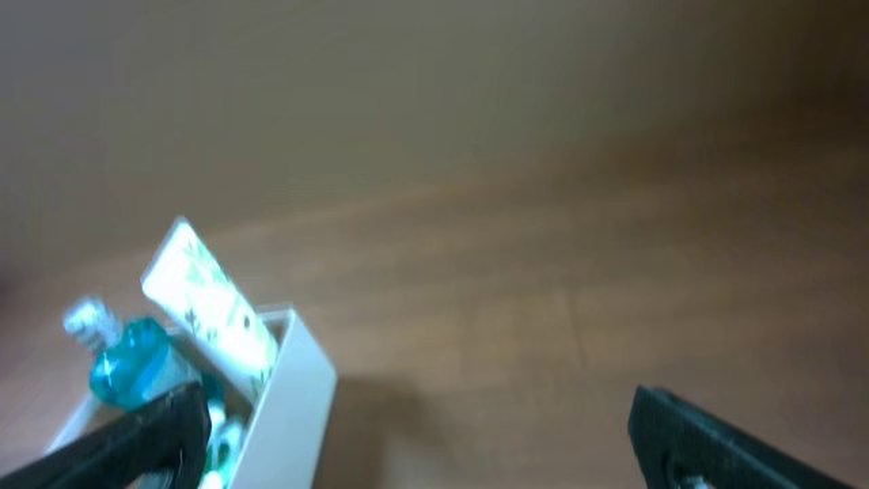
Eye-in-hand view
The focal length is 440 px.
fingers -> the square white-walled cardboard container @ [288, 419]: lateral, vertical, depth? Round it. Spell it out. twelve centimetres to the left, twenty centimetres down, nineteen centimetres forward
